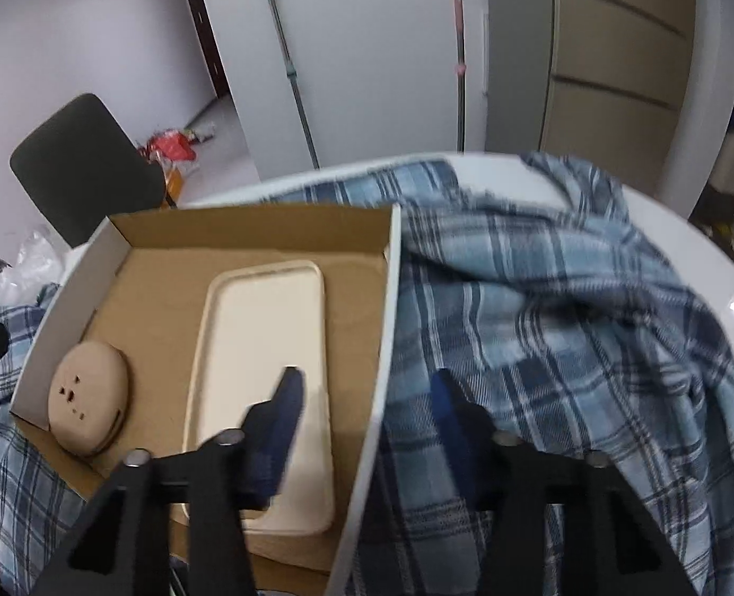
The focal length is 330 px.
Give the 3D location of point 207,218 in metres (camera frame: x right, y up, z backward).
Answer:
(-0.106, 0.053, -0.193)

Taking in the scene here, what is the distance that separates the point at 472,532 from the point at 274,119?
1.296 m

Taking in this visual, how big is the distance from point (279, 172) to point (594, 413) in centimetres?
137.5

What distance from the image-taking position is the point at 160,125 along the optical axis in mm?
2128

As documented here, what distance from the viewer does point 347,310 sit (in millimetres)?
178

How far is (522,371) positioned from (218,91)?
13.915 ft

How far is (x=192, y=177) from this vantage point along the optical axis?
1.922 meters

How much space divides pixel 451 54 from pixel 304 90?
54.2cm

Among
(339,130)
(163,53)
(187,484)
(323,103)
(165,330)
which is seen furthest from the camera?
(163,53)

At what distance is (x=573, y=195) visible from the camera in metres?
0.213

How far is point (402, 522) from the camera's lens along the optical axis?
11.1 centimetres

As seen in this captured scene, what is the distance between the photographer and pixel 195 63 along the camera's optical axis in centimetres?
248.9

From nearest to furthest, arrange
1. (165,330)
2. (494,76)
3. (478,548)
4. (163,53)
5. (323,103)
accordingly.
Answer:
(478,548)
(165,330)
(494,76)
(323,103)
(163,53)

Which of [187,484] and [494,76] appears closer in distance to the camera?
[187,484]

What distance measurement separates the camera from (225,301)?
0.618 ft

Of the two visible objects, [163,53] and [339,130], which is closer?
[339,130]

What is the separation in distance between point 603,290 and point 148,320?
26.9 cm

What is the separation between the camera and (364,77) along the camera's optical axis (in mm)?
956

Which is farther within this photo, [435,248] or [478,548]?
[435,248]

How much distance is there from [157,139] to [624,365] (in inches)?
99.62

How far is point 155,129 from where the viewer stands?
2.052m

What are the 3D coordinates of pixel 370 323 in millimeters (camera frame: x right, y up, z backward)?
(2, -13, -172)

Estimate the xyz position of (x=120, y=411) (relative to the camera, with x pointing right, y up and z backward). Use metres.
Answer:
(-0.145, -0.068, -0.143)
